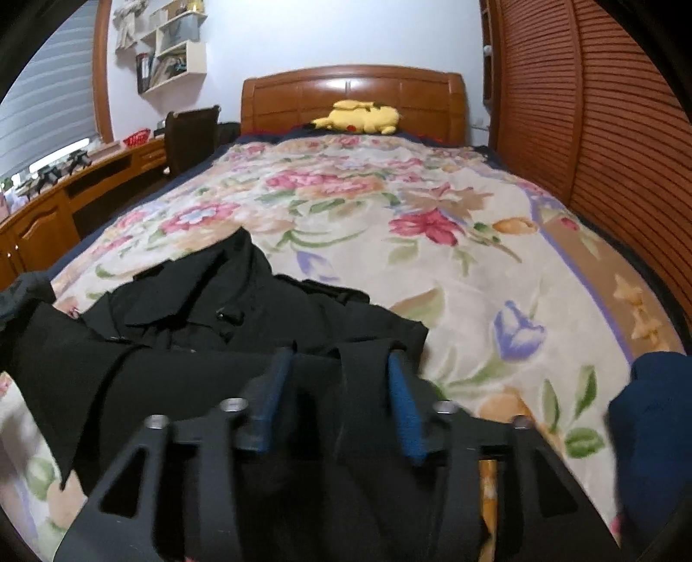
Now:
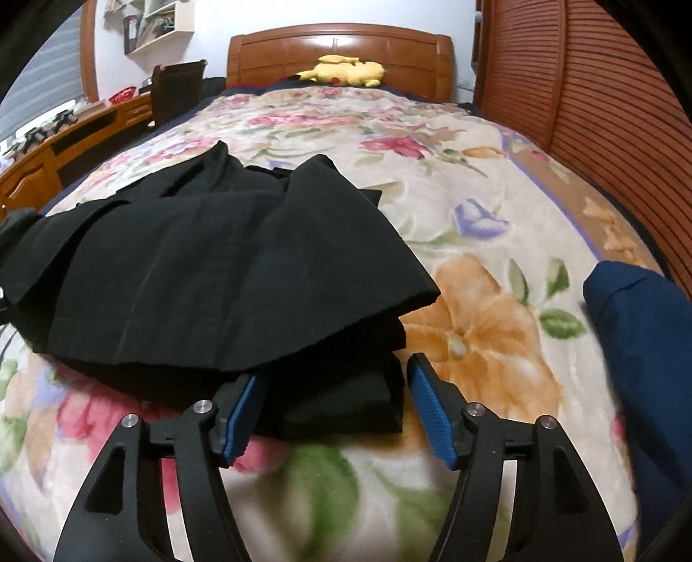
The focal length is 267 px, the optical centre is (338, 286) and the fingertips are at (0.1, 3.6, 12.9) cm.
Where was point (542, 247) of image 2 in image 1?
[576, 354]
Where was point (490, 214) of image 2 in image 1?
[527, 319]
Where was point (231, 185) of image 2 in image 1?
[260, 298]
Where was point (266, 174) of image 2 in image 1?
[298, 291]
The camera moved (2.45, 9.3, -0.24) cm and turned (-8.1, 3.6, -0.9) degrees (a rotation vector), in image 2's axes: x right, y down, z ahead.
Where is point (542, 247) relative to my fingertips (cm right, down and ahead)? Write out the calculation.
Same point in image 1: (576, 354)
Lens distortion: too large to triangulate
Estimated depth ≈ 22.7 cm
Right of the camera ≈ 22.4 cm
Down from the camera ≈ -4.4 cm
From the fingertips = (right, down, depth) − fingertips = (22.4, -4.4, 22.7) − (0.1, 3.6, 12.9) = (22.3, -8.0, 9.8) cm
Between the fingers? no
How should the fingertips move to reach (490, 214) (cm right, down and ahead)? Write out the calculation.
Same point in image 1: (527, 319)
Lens distortion: too large to triangulate
Estimated depth ≈ 27.4 cm
Right of the camera ≈ 18.2 cm
Down from the camera ≈ -8.7 cm
From the fingertips = (right, down, depth) − fingertips = (18.2, -8.7, 27.4) − (0.1, 3.6, 12.9) = (18.1, -12.3, 14.5) cm
Between the fingers? no
